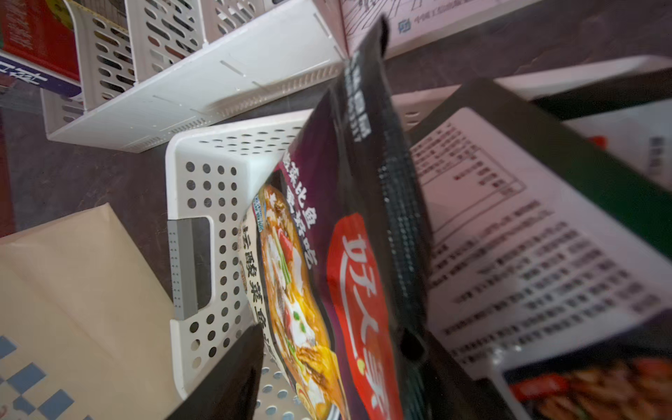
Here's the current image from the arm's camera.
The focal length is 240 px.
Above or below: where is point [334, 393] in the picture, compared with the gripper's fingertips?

below

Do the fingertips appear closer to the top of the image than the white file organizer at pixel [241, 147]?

no

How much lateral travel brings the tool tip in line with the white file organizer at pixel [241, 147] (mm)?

left: 83 mm

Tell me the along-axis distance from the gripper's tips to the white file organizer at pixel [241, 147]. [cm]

14.8 cm

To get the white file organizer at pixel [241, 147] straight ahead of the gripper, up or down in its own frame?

up

